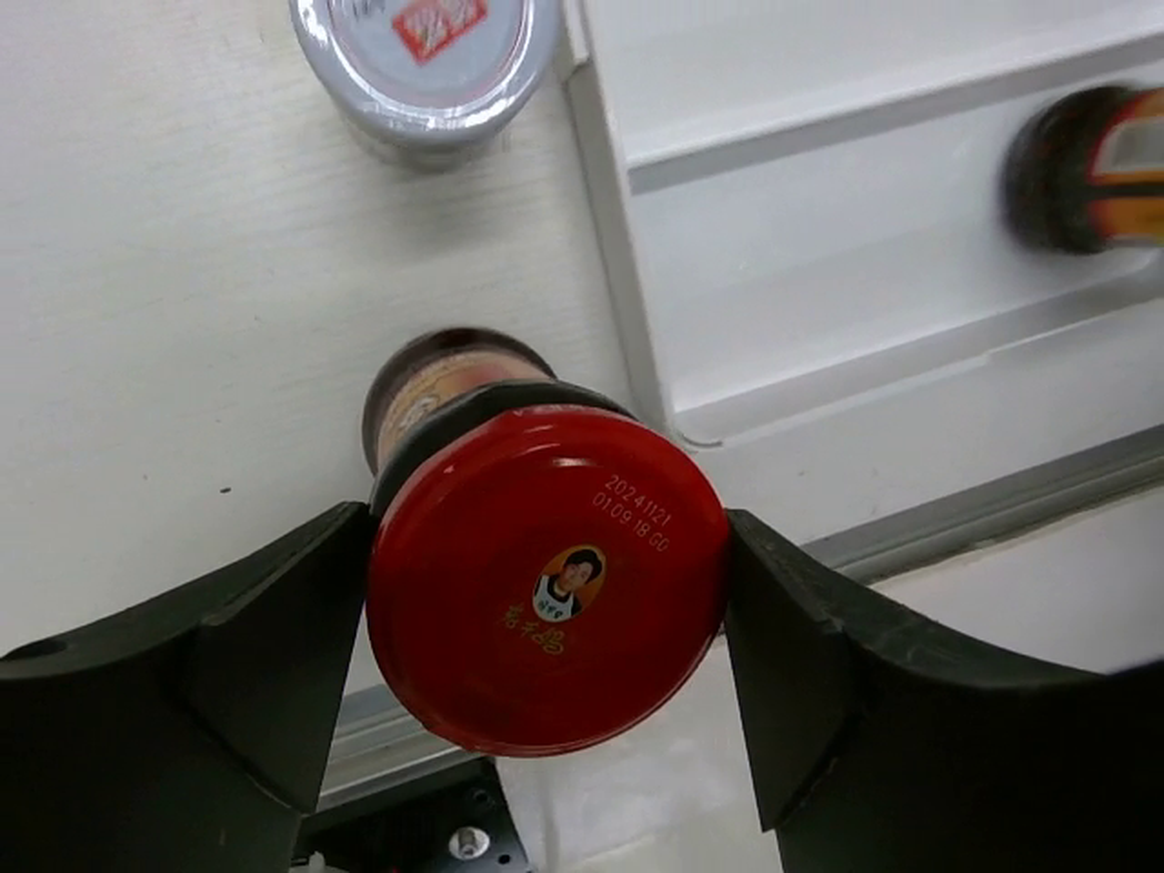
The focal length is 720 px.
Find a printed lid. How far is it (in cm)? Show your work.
Position in the image: (548, 577)
Opposite edges: (369, 571), (725, 591)
Span in the image = √((725 − 369)² + (591 − 571)²) = 357 px
True span ≈ 6.4 cm
Depth = focal length × true span ÷ span in the image = 720 × 6.4 ÷ 357 = 12.9 cm
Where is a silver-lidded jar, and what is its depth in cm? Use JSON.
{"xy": [430, 77], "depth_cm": 16.5}
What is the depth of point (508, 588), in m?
0.122
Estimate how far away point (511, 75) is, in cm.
16.8
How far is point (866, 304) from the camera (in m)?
0.305
